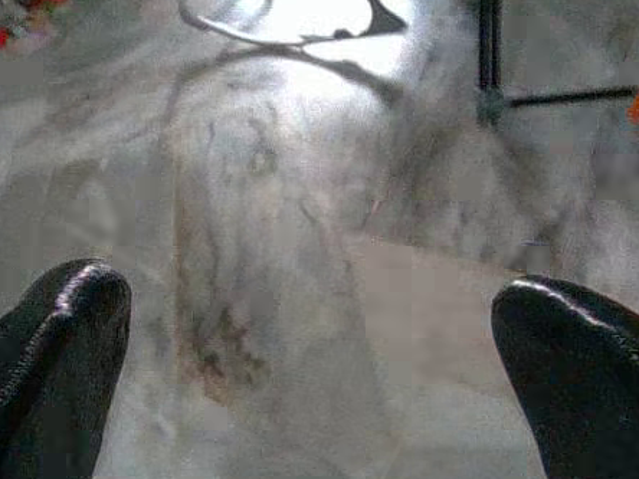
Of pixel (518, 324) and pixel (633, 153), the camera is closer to pixel (518, 324).
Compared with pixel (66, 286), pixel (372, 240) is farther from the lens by 0.87 m.
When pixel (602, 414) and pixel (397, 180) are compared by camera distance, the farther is pixel (397, 180).
